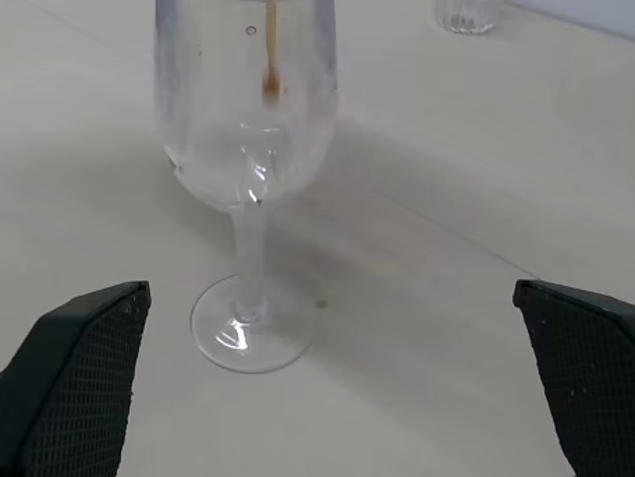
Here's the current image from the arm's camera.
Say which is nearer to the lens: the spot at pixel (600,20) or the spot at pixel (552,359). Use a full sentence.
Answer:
Of the spot at pixel (600,20) and the spot at pixel (552,359), the lower depth value goes to the spot at pixel (552,359).
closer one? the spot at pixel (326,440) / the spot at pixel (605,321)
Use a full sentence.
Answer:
Of the spot at pixel (326,440) and the spot at pixel (605,321), the one in front from the camera's view is the spot at pixel (605,321).
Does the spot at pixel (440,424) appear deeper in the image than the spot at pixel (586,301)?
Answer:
yes
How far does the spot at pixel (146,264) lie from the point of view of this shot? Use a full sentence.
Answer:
The distance between the camera and the spot at pixel (146,264) comes out to 32.4 centimeters.
